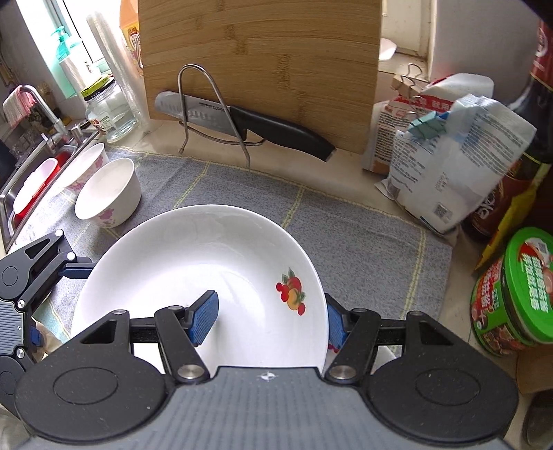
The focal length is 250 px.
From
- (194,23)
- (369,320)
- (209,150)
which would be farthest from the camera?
(209,150)

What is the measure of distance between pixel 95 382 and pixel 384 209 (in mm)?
279

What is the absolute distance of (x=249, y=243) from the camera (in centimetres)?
15.6

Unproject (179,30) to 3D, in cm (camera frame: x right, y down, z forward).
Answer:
(-11.5, -27.1, 24.0)

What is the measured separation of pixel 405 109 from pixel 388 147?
1.92 inches

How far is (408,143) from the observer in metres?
0.20

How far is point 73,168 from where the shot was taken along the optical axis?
1.236ft

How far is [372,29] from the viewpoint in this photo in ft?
0.51

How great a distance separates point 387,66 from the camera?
222 millimetres

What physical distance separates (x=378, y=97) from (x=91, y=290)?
12.41 inches

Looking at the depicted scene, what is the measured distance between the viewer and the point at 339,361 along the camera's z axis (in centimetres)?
6.1

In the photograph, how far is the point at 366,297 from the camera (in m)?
0.21

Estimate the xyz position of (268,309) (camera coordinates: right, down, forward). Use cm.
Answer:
(0.0, 4.1, 14.2)

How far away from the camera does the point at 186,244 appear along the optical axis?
0.17m

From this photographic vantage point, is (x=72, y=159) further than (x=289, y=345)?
Yes

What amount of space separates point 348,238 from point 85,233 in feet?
1.24

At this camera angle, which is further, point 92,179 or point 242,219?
point 92,179

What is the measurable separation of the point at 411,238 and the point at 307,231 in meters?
0.11

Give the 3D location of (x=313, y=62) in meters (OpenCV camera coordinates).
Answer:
(0.045, -0.168, 0.203)

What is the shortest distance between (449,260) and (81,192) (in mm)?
469

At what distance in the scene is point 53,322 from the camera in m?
0.25

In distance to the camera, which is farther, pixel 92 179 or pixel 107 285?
pixel 92 179

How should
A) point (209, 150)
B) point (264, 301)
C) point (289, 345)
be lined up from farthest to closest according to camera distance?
point (209, 150) > point (264, 301) > point (289, 345)
